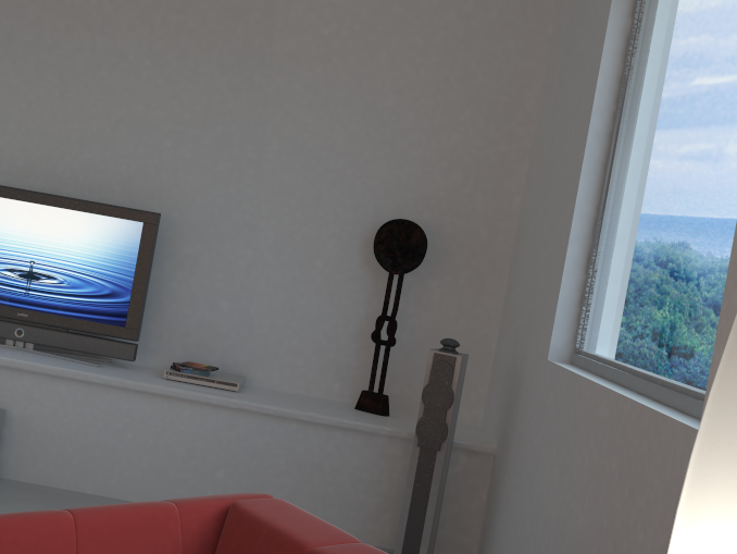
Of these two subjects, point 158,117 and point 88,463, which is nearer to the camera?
point 88,463

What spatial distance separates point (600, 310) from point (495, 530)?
4.53ft

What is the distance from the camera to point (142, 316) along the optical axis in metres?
5.58

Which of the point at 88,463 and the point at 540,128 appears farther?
the point at 540,128

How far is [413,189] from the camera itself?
19.0ft

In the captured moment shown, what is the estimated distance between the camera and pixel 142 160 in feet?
18.9

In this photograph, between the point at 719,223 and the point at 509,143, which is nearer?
the point at 719,223

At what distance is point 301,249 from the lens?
18.9 ft

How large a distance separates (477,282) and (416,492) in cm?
146

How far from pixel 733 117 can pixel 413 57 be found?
10.1 ft

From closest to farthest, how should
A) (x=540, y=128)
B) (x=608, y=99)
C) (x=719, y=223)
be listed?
(x=719, y=223)
(x=608, y=99)
(x=540, y=128)

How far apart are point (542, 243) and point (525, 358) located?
1.92ft

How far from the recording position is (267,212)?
5768mm

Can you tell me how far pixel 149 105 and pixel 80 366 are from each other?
1.62 meters

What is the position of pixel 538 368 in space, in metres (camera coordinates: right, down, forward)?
(0.78, 0.42, 4.45)

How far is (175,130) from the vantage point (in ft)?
18.9

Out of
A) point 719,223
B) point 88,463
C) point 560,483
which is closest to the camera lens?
point 719,223

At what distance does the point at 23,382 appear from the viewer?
5.16 meters

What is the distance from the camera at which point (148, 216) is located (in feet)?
18.1

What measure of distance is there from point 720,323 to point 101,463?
402cm

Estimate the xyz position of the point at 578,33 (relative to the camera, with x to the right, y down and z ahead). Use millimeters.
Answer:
(1063, -1232, 4922)

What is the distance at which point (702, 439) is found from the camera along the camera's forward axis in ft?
3.71

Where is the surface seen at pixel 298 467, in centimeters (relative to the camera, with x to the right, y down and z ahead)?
(-38, 102, 518)
